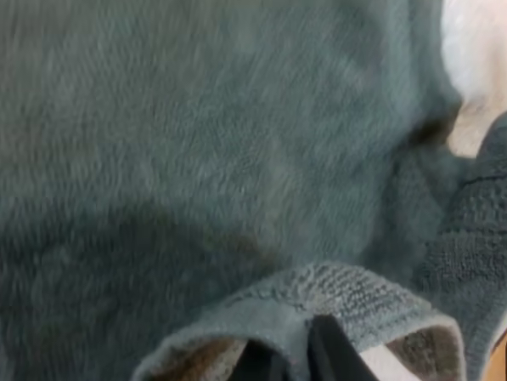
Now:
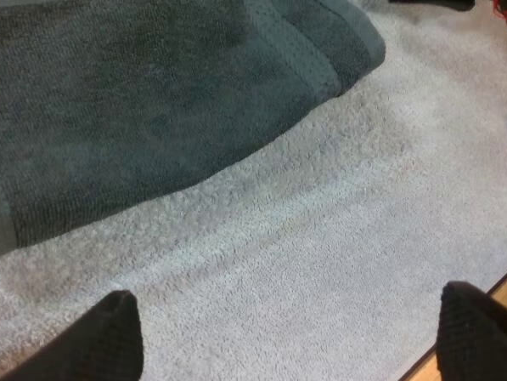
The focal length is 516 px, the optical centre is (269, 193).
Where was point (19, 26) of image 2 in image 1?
out of view
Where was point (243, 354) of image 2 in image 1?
out of view
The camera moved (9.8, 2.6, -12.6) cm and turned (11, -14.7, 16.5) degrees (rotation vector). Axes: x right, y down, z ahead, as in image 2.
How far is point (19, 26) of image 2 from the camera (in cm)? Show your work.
In image 1: out of view, so can't triangulate
Depth by eye ≈ 28.4 cm
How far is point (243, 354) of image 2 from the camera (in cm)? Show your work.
In image 1: out of view, so can't triangulate
Depth by eye ≈ 31.3 cm
